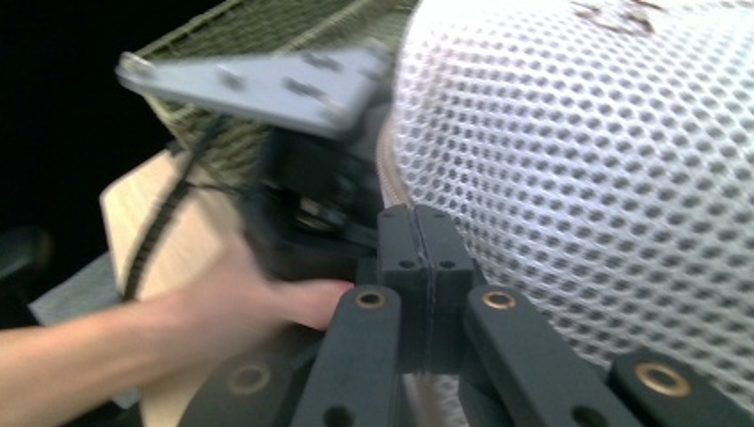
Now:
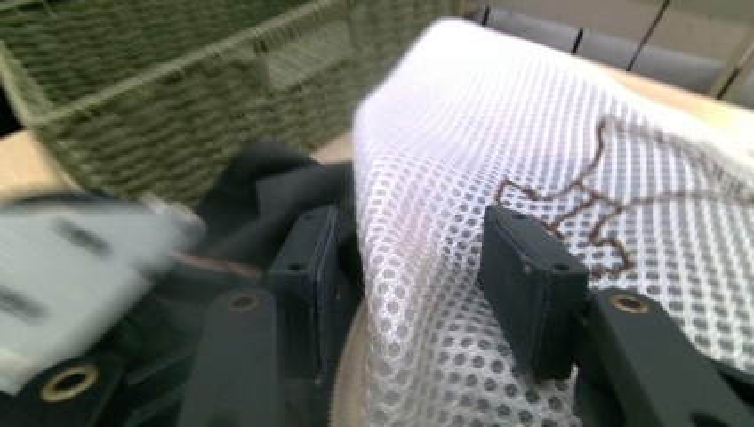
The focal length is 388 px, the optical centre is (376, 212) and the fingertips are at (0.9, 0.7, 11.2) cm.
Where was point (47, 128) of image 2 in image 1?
[180, 123]
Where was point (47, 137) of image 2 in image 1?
[181, 130]
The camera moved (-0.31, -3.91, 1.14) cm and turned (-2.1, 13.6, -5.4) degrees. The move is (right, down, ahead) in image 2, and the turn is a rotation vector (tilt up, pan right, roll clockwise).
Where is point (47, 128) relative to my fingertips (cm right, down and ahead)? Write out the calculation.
In image 1: (180, 123)
Lens distortion: small
With the camera's turn undone = (180, 123) rotated by (2.1, -13.6, 5.4) degrees = (55, 65)
Shift in y = 65 - 128 = -63 px
Pixels from centre = 65 - 212 = -147 px
Depth = (focal length · move down - pixels from centre · move ahead) / shift = (388 · (-3.91) - (-147) · 1.14) / (-63) = (-1517.08 - (-167.58)) / (-63) = -1349.5 / (-63) = 21.4 cm
Right of the camera ≈ -18.4 cm
Down from the camera ≈ -4.7 cm
Offset = (right, down, depth) - fingertips = (-18.4, -4.7, 21.4) - (0.9, 0.7, 11.2) = (-19.3, -5.4, 10.2) cm
Would closing now pinch that exact spot? no
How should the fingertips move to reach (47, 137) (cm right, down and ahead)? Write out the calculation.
In image 1: (181, 130)
Lens distortion: small
With the camera's turn undone = (181, 130) rotated by (2.1, -13.6, 5.4) degrees = (56, 74)
Shift in y = 74 - 137 = -63 px
Pixels from centre = 74 - 212 = -138 px
Depth = (focal length · move down - pixels from centre · move ahead) / shift = (388 · (-3.91) - (-138) · 1.14) / (-63) = (-1517.08 - (-157.32)) / (-63) = -1359.76 / (-63) = 21.6 cm
Right of the camera ≈ -18.5 cm
Down from the camera ≈ -4.2 cm
Offset = (right, down, depth) - fingertips = (-18.5, -4.2, 21.6) - (0.9, 0.7, 11.2) = (-19.4, -4.9, 10.4) cm
Would closing now pinch that exact spot? no
